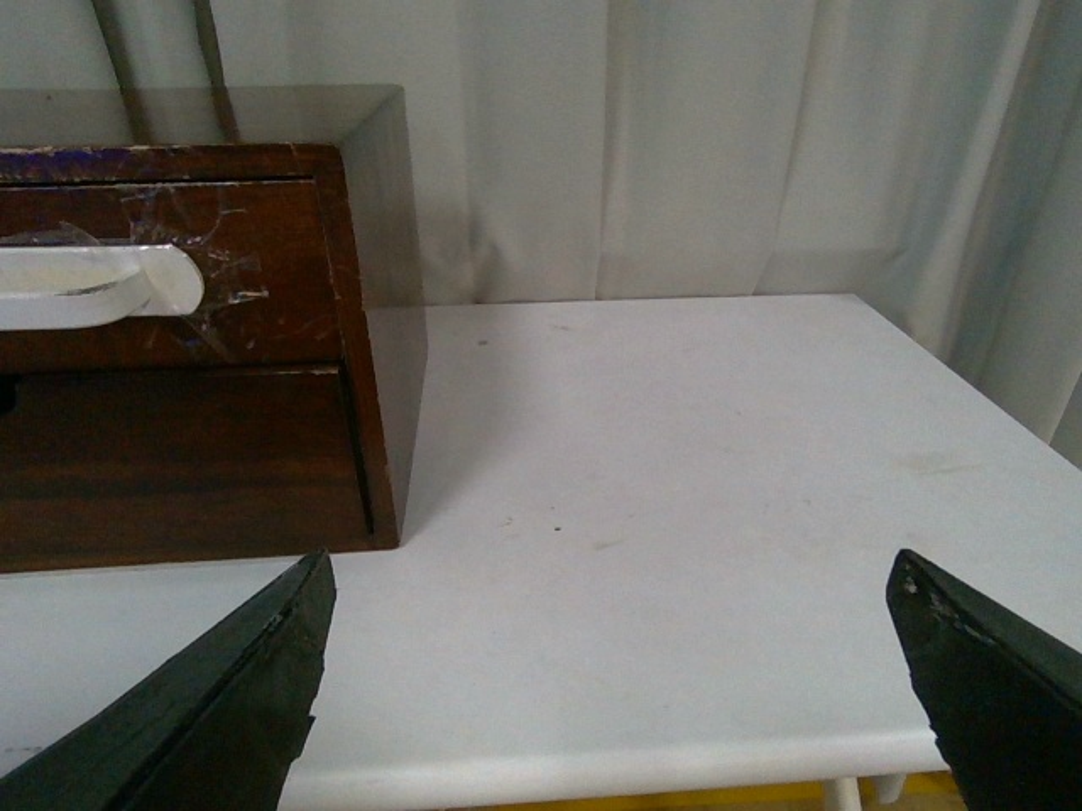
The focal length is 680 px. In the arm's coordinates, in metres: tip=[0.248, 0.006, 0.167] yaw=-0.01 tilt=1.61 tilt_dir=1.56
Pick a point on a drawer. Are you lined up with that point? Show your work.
Drawer: pixel (129, 465)
Where the gripper would land if lowered vertically: below the image
Offset right in the image ≈ -0.214 m
Offset up in the image ≈ 0.199 m
Image right, in the arm's axes = (cos(yaw), sin(yaw)) = (cos(-0.01), sin(-0.01)) = (1.000, -0.010)
Image up, in the arm's axes = (-sin(yaw), cos(yaw)) = (0.010, 1.000)
Move = offset right · image right + offset up · image up = -0.214 · (1.000, -0.010) + 0.199 · (0.010, 1.000) = (-0.212, 0.201) m
New position = tip + move = (0.248, 0.006) + (-0.212, 0.201) = (0.036, 0.207) m
Length of the move = √((-0.212)² + 0.201²) = 0.292 m
Lined up (within 0.02 m)? 0.292 ≥ 0.02, so no
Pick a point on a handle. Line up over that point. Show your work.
Handle: pixel (73, 286)
Where the gripper would land if lowered vertically: below the image
Offset right in the image ≈ -0.204 m
Offset up in the image ≈ 0.191 m
Image right, in the arm's axes = (cos(yaw), sin(yaw)) = (cos(-0.01), sin(-0.01)) = (1.000, -0.010)
Image up, in the arm's axes = (-sin(yaw), cos(yaw)) = (0.010, 1.000)
Move = offset right · image right + offset up · image up = -0.204 · (1.000, -0.010) + 0.191 · (0.010, 1.000) = (-0.202, 0.193) m
New position = tip + move = (0.248, 0.006) + (-0.202, 0.193) = (0.046, 0.199) m
Length of the move = √((-0.202)² + 0.193²) = 0.279 m
Lined up before moving (within 0.02 m)? 0.279 ≥ 0.02, so no
